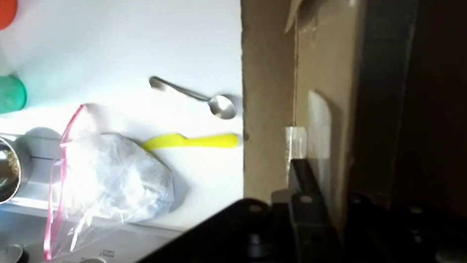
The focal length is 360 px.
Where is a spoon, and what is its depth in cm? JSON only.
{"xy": [221, 105], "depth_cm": 58.8}
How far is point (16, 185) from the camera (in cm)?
65.8
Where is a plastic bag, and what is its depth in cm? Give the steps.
Pixel: (111, 180)
Endpoints: (69, 122), (114, 229)
Apparent size = sqrt((114 - 69)**2 + (229 - 122)**2) = 116 px
Actual size ~ 20.4 cm
Depth = focal length * actual size / apparent size = 360 * 20.4 / 116 = 63.3 cm
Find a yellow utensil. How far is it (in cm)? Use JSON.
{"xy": [168, 140], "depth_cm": 62.8}
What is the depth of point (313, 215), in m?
0.117
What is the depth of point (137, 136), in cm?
64.0
